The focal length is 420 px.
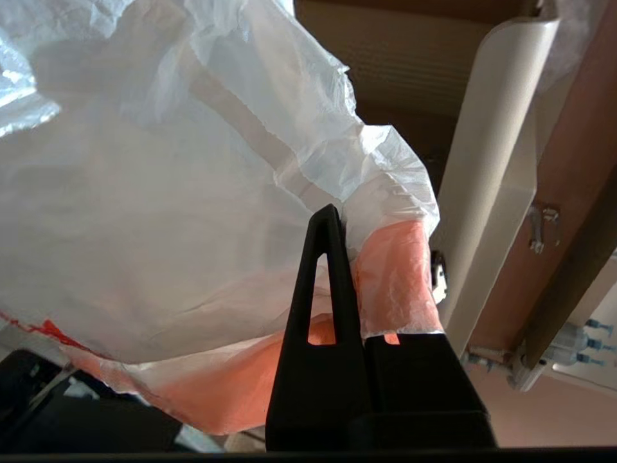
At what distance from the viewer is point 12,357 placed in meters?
0.530

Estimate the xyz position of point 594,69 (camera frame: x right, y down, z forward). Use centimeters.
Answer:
(51.6, -29.4, 76.0)

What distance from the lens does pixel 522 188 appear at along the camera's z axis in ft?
1.827

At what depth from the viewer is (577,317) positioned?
101.3cm

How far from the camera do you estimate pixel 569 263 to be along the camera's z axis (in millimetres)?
1002

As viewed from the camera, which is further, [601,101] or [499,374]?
[499,374]

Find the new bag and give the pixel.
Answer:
[138, 211]

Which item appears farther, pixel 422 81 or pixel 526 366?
pixel 526 366

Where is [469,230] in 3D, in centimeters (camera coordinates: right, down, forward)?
(22.9, -0.2, 60.0)

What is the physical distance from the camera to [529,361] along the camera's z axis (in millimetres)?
1147

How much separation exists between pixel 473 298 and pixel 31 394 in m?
0.664

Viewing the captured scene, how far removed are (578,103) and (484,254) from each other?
41.3cm

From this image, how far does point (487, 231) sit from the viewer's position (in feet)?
1.999

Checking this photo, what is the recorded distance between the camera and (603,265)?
2.920ft

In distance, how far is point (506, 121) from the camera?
0.480 m

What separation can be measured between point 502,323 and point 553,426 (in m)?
0.439

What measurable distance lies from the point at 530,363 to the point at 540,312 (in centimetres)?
15.5
